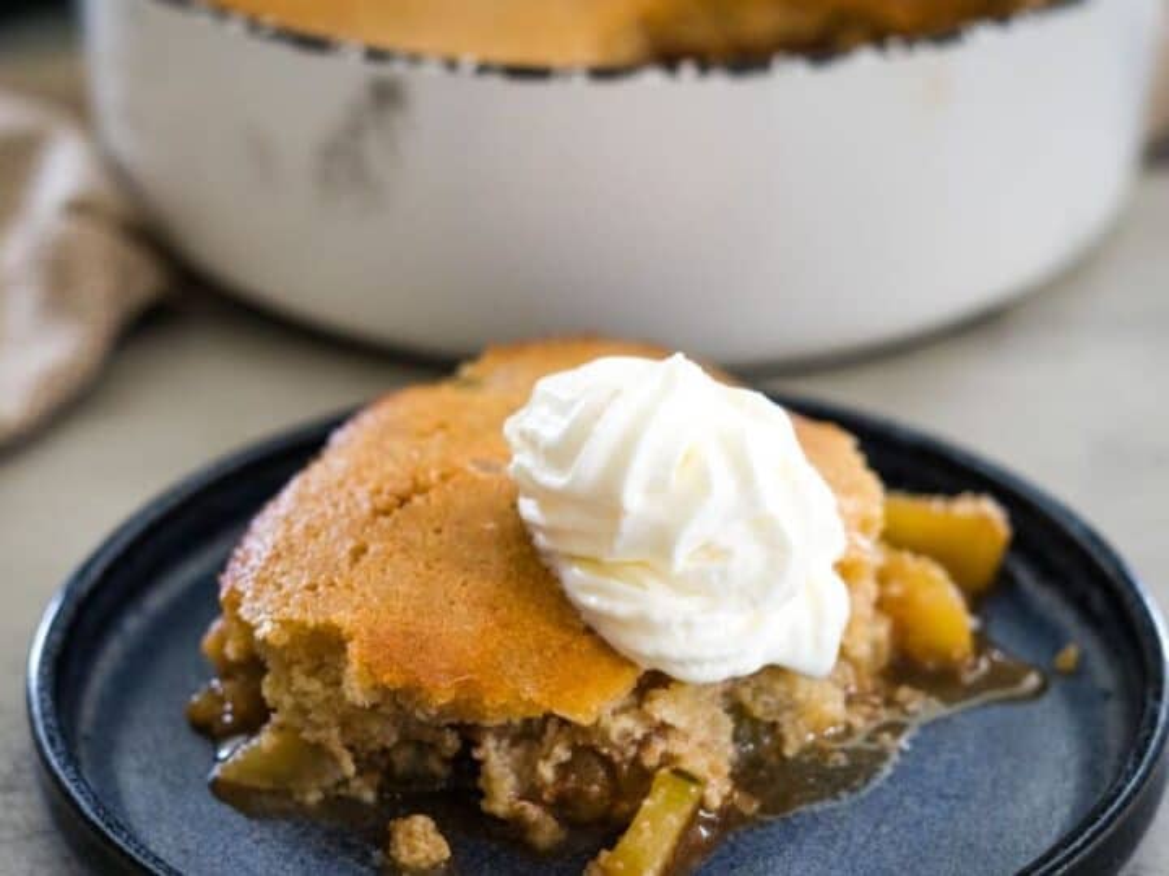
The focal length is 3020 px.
Tip to tip, the browned cake top at [455, 550] measures about 9.8 cm.
The direct distance between the browned cake top at [455, 550] and the cooked apple piece at [280, 763] works out to 4.1 cm.
To fit around the whipped cream dollop at [682, 519], the fingers should spread 4.2 cm.
